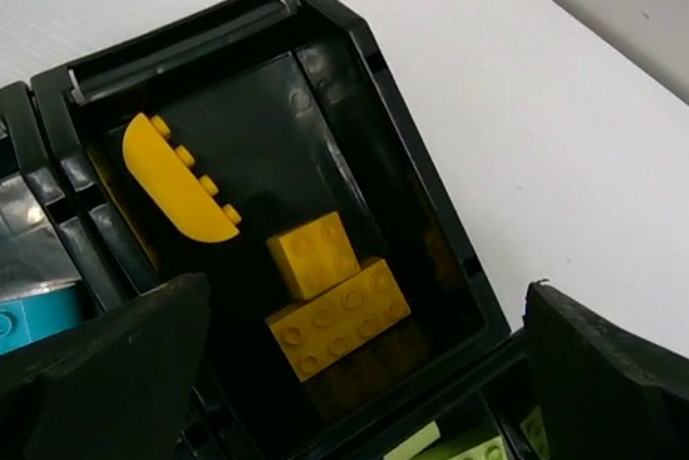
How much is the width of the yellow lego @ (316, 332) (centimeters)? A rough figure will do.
I'd put it at 3 cm.
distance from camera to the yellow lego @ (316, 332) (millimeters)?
I'd say 270 mm.
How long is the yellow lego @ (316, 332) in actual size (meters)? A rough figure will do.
I'd guess 0.06 m.
